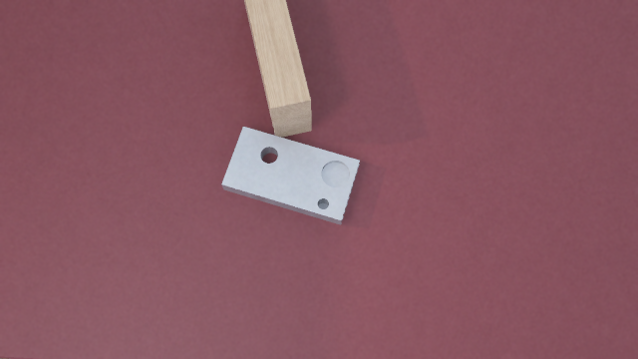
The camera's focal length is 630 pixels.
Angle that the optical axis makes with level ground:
73°
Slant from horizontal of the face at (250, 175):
0°
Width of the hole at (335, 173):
4 centimeters
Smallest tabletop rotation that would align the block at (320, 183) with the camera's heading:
73°
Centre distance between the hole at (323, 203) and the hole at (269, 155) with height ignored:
10 centimeters
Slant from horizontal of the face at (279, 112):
89°
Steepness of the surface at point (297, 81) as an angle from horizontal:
0°
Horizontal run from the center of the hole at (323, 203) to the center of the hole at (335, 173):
4 centimeters
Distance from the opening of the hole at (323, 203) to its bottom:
2 centimeters
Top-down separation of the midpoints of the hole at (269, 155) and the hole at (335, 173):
9 centimeters
